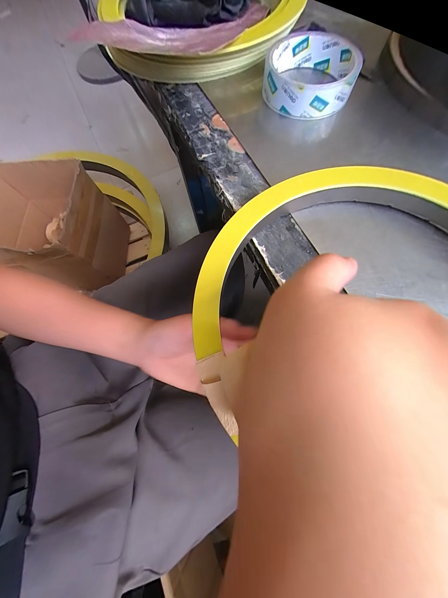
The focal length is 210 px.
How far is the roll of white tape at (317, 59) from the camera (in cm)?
21.3
